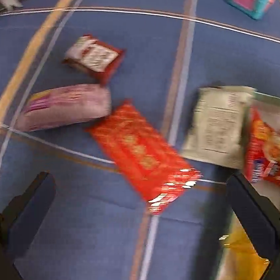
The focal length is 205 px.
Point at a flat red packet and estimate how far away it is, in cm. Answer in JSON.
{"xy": [144, 154], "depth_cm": 20.5}
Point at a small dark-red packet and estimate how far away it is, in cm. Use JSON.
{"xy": [93, 57], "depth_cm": 23.9}
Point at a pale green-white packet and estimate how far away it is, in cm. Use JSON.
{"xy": [217, 127], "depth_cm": 19.1}
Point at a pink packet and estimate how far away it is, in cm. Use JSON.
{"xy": [63, 107], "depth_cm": 19.5}
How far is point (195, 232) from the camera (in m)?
0.179
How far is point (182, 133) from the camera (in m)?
0.220
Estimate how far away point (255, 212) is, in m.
0.074
